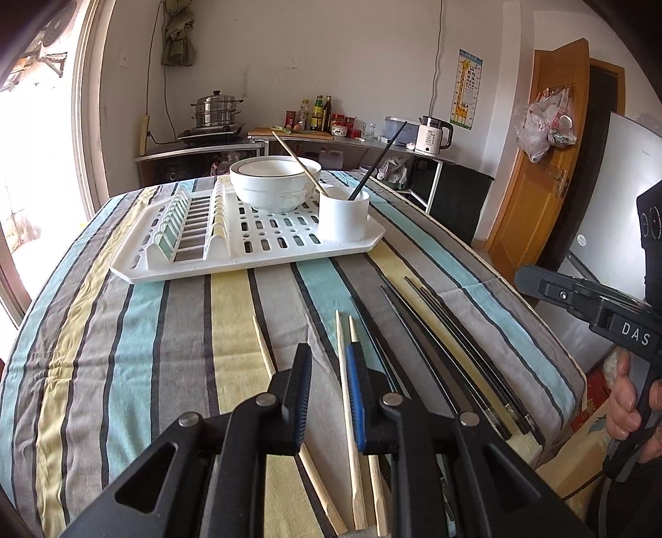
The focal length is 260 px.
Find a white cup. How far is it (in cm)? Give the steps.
Location: (343, 219)
Edges: (319, 213), (367, 216)
Span in the image = √((367 - 319)² + (216 - 213)²) = 48 px
Physical span ≈ 6.5 cm
Depth = focal length × physical span / span in the image = 260 × 6.5 / 48 = 35.2 cm
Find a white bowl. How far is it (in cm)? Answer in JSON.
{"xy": [274, 183], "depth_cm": 34.2}
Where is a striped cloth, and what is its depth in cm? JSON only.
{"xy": [176, 351], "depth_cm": 19.0}
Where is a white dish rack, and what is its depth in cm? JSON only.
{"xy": [194, 228], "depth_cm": 35.0}
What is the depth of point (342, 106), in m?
1.394
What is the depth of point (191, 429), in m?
0.061
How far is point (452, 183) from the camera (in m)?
1.643
